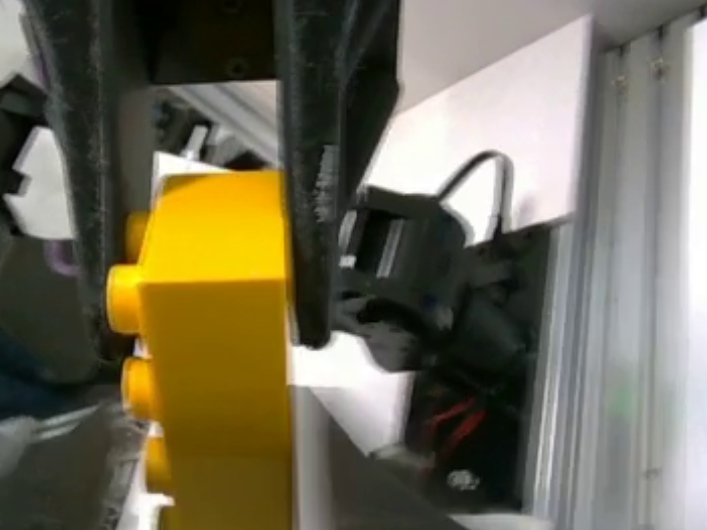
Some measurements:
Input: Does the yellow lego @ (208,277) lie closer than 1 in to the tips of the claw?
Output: No.
